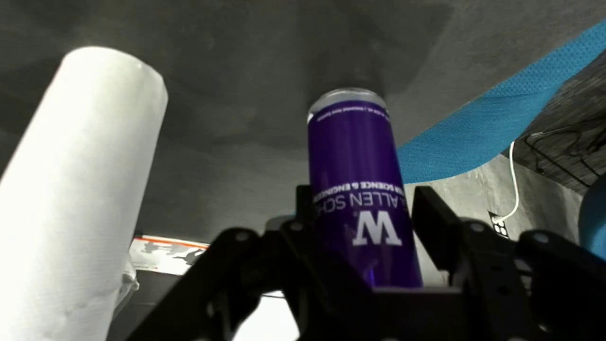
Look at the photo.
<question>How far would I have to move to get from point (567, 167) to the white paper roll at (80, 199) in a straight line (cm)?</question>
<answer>Roughly 249.5 centimetres</answer>
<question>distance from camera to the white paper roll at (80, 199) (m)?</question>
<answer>Roughly 0.139 metres</answer>
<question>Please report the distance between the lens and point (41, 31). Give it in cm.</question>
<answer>Roughly 16.3 centimetres</answer>
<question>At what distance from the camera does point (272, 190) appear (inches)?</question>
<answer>Roughly 12.4 inches</answer>
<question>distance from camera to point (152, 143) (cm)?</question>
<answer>Roughly 17.8 centimetres</answer>
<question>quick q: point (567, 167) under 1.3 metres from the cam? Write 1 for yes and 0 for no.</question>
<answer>0</answer>
